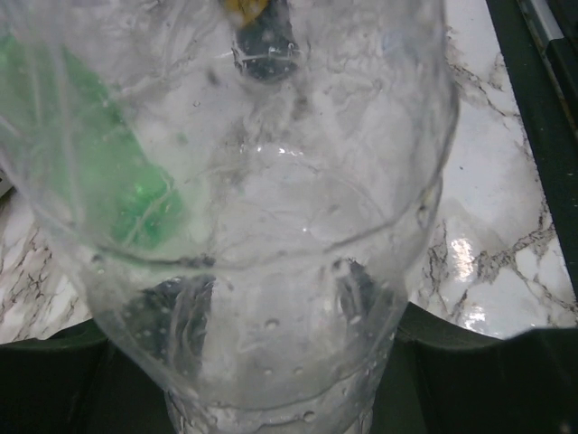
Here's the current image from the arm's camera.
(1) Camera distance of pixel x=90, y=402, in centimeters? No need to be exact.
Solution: That's 6 cm.
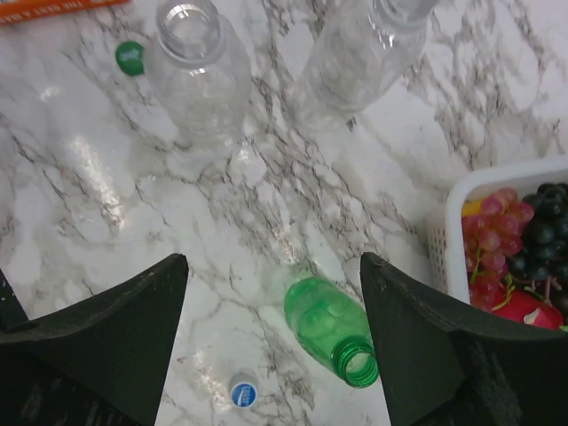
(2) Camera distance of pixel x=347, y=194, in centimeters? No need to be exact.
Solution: That's 38 cm.
